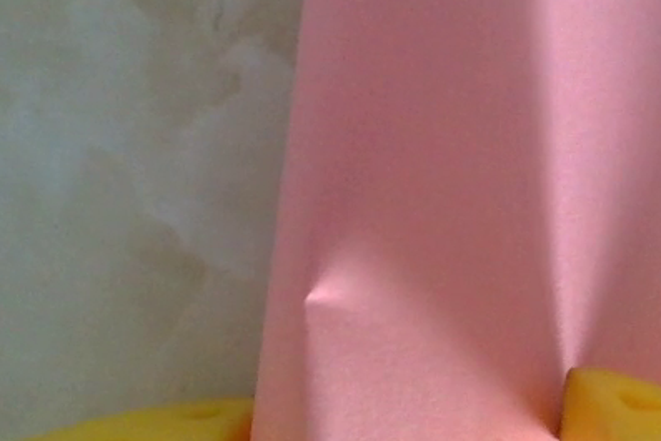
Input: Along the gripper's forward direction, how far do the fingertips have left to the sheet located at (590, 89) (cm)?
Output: Approximately 1.8 cm.
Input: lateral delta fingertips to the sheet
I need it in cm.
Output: It's 2.4 cm right.
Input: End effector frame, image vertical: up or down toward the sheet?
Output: Move up in the image.
